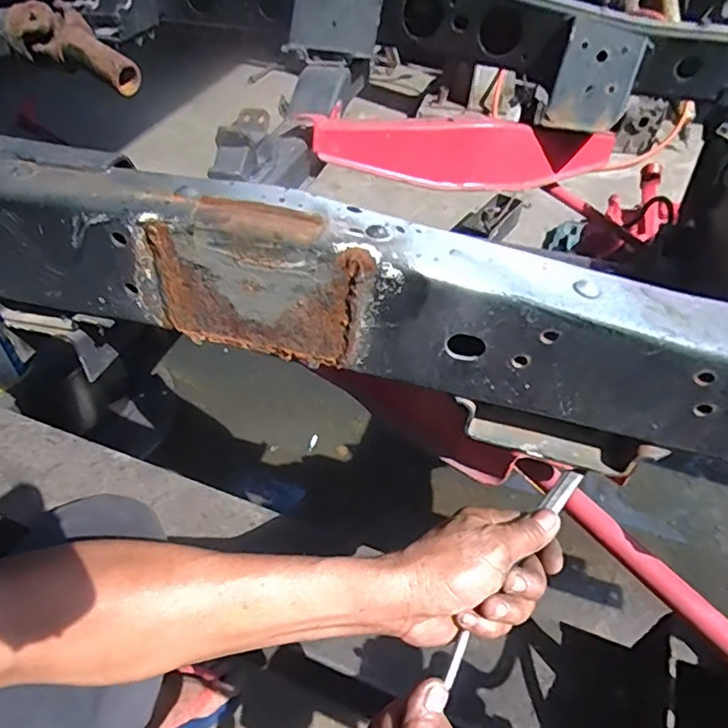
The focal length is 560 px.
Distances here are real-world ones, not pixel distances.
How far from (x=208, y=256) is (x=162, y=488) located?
14.23 inches

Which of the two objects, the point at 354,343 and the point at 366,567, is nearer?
the point at 366,567

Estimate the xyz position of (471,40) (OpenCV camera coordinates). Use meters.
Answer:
(0.158, -0.492, 0.931)

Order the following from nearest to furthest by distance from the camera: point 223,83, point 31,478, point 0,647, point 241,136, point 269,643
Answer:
point 0,647 < point 269,643 < point 31,478 < point 241,136 < point 223,83

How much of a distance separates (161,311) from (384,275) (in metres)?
0.17

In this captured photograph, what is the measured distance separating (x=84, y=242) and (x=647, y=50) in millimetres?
822

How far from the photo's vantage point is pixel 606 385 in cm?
37.2

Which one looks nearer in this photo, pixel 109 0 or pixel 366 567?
pixel 366 567

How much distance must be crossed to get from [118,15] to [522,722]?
3.688 ft

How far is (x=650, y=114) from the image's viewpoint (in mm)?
1830

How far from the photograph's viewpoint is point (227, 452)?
3.686ft

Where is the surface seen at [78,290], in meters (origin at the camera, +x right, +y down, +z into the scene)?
(-0.214, -0.054, 0.402)

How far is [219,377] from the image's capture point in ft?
4.14

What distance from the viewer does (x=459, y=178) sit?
2.979ft

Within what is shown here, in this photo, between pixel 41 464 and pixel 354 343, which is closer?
pixel 354 343

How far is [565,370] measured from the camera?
372mm

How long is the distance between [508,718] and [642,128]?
1836 millimetres

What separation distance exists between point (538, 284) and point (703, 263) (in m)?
0.55

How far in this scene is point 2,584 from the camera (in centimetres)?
27.8

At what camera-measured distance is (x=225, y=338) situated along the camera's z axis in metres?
0.41

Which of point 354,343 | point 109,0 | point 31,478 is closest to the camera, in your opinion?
point 354,343

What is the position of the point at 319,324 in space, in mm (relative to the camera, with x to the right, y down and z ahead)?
(-32, -26, 386)

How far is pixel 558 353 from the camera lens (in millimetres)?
365
